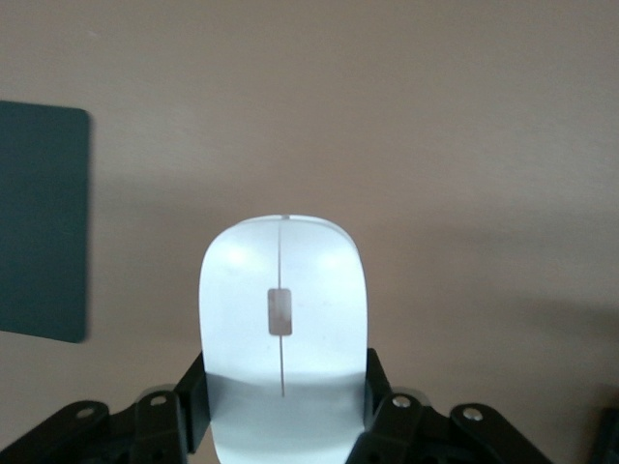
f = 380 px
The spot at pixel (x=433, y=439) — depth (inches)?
Roughly 4.1 in.
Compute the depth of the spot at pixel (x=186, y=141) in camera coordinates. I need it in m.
Roughly 0.305 m.
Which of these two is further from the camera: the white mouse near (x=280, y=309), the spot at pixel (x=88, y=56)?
The spot at pixel (x=88, y=56).
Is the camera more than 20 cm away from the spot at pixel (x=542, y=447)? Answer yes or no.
Yes.
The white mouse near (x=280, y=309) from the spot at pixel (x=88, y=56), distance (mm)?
Roughly 302 mm.
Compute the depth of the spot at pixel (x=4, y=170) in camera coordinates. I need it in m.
Roughly 0.323 m.
